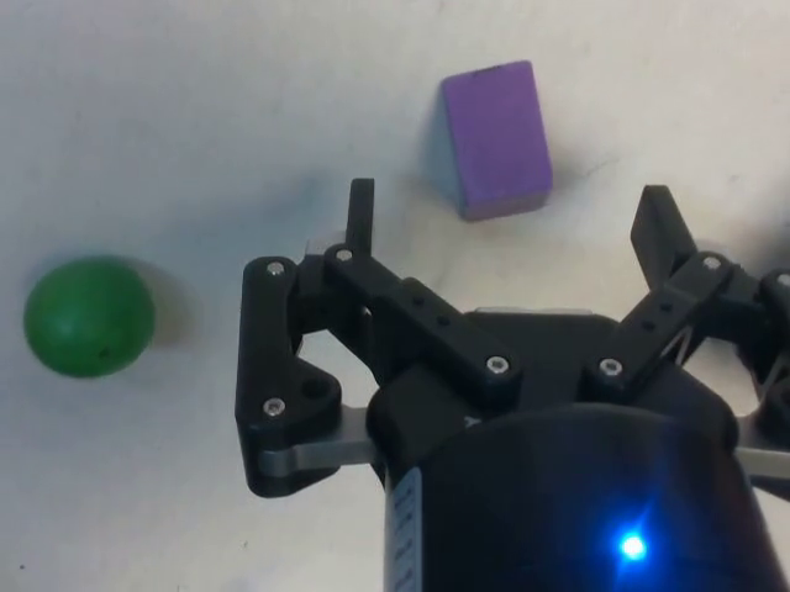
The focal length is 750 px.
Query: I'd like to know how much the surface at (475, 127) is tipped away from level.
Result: 44 degrees.
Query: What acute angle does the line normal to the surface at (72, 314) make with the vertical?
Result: 46 degrees.
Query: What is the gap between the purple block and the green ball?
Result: 121 mm.
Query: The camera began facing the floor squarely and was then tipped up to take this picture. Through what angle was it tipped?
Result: 41 degrees.
